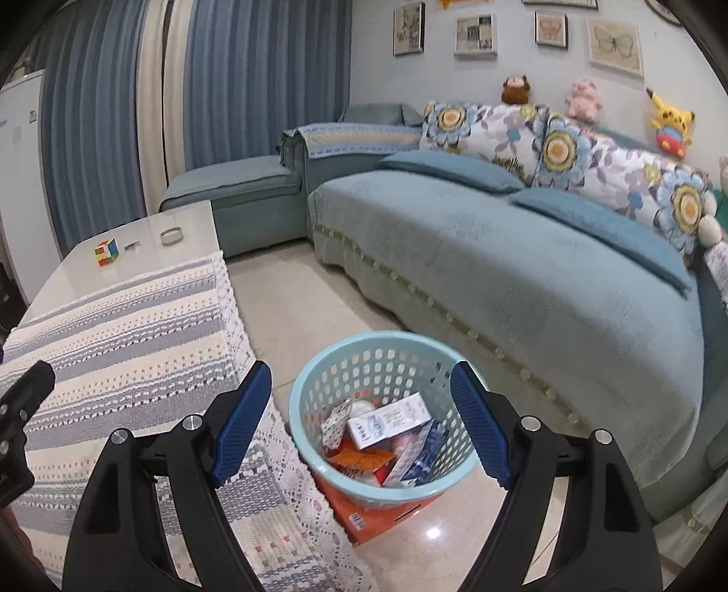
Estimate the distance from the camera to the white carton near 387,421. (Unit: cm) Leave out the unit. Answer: 42.2
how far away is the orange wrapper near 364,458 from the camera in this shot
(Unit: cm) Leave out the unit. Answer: 39.1
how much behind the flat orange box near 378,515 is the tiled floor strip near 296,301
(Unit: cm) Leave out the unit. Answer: 70.5
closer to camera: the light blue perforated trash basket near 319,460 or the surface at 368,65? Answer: light blue perforated trash basket near 319,460
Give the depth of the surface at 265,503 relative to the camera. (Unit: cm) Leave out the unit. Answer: 16.9
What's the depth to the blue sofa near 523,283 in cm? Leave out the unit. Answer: 49.6
